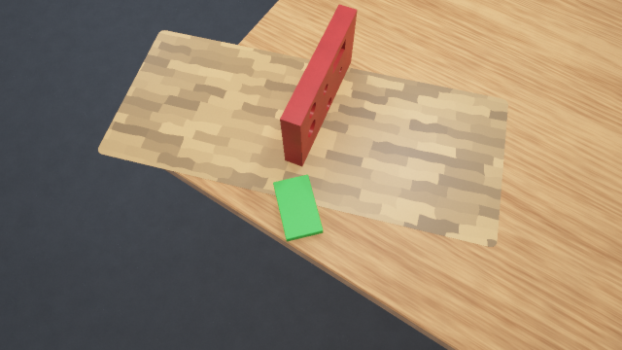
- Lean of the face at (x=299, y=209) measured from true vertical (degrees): 90 deg
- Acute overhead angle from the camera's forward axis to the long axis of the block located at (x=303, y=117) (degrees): 23 deg
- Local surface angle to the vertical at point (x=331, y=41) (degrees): 90 deg
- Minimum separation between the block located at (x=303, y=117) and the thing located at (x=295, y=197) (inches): 0.8 inches
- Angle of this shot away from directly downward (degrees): 25 deg
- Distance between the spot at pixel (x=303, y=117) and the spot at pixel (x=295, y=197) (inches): 5.0 inches
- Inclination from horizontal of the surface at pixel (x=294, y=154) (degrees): 90 deg
